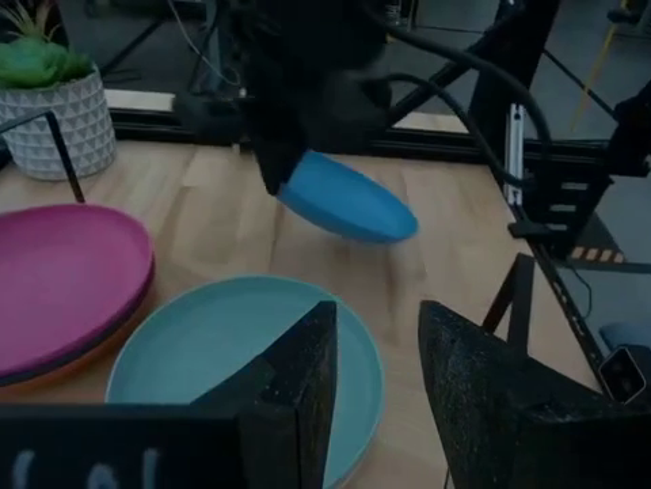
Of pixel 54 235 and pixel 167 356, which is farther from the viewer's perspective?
pixel 54 235

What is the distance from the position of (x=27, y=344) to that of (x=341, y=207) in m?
0.274

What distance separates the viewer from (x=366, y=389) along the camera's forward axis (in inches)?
12.78

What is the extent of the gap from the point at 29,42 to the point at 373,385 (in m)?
0.578

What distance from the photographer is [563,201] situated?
0.777 metres

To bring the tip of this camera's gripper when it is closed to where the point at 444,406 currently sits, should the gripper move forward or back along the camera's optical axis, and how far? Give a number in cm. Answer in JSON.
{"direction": "back", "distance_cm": 2.2}

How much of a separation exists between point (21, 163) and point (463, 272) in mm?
603

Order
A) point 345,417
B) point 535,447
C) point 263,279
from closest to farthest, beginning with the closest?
point 535,447 < point 345,417 < point 263,279

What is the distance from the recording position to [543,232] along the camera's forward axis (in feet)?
1.958

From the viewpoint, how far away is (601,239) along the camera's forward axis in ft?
7.363

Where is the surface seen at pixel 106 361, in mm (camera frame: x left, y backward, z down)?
(171, -349, 92)

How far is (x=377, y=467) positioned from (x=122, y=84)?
10.002 ft

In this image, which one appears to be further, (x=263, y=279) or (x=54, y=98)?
(x=54, y=98)

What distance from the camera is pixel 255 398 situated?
0.061 metres

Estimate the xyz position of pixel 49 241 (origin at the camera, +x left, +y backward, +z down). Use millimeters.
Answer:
(253, -412, -3)

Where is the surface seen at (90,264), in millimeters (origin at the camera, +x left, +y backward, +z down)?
(210, -399, 18)

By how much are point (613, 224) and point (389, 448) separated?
2611 mm

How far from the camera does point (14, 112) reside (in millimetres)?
548

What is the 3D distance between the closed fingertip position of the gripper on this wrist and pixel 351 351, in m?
0.252

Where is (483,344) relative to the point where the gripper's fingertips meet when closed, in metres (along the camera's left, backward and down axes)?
(-0.014, 0.030, -0.002)

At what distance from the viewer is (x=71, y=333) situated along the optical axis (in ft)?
1.106

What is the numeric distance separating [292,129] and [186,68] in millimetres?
3105

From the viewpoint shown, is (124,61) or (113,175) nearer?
(113,175)

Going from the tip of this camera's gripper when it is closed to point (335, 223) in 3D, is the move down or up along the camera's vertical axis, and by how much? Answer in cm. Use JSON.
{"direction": "up", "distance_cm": 4.0}

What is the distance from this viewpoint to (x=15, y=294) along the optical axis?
370 millimetres

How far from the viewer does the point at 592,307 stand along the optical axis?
177.8 centimetres

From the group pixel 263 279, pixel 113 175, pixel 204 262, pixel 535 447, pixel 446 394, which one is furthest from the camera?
pixel 113 175
